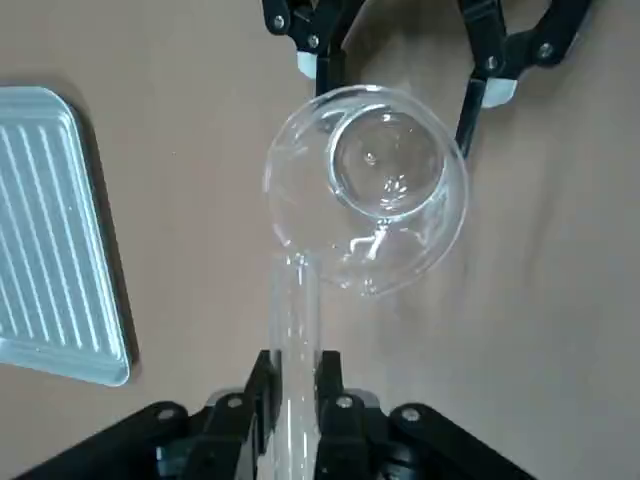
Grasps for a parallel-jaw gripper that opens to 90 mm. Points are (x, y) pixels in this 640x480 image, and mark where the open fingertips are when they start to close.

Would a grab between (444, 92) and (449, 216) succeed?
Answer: No

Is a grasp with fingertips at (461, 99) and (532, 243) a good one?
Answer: No

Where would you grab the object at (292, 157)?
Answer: [[384, 148], [462, 280]]

